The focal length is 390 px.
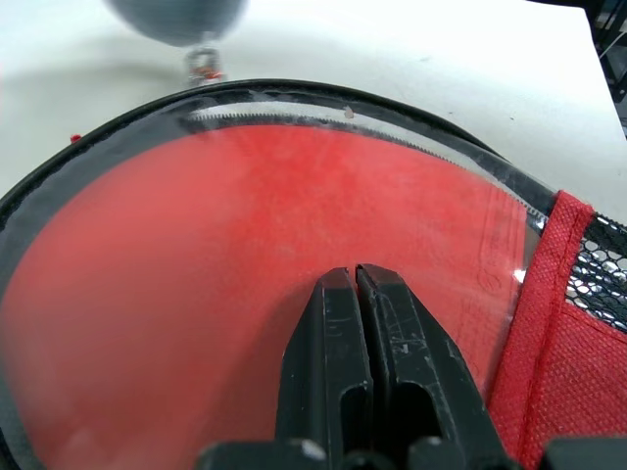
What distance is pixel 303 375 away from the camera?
0.06m

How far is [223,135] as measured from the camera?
0.15 m

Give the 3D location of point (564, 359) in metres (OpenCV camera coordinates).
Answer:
(0.065, 0.032, 0.100)

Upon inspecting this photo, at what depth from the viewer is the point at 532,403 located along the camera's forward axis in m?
0.09

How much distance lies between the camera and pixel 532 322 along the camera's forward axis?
10.6 centimetres

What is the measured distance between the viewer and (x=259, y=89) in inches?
6.08

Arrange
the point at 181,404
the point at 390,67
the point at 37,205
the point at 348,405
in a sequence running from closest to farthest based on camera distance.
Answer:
the point at 348,405, the point at 181,404, the point at 37,205, the point at 390,67

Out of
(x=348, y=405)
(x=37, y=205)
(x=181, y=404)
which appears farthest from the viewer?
(x=37, y=205)

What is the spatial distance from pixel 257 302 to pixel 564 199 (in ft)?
0.37

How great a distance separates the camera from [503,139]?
0.693 feet

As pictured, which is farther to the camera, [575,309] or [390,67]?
[390,67]

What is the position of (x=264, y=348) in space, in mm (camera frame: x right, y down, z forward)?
(-13, 28, 98)

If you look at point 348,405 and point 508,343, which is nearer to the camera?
point 348,405

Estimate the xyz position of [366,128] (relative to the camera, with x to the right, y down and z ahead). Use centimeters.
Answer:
(2.1, -4.4, 15.5)

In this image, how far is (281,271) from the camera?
11.4 centimetres

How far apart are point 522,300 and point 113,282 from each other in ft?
0.39

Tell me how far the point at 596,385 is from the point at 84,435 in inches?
4.89

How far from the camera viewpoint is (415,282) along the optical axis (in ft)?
0.38

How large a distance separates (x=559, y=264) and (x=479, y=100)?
0.505 ft

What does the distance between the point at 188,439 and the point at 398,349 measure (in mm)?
54

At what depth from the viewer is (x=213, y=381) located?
0.09 metres

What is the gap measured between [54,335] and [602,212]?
21.0cm

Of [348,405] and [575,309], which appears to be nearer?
[348,405]
